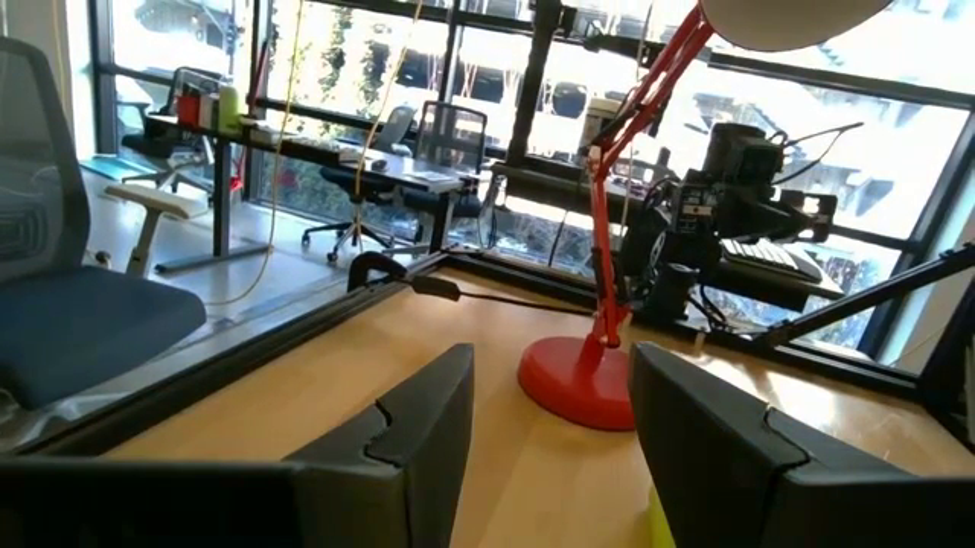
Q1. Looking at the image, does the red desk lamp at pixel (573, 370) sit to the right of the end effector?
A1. yes

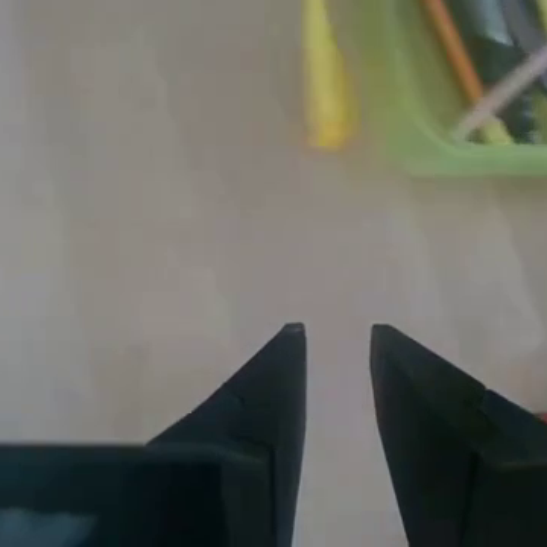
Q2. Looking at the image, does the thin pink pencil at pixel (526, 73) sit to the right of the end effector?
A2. yes

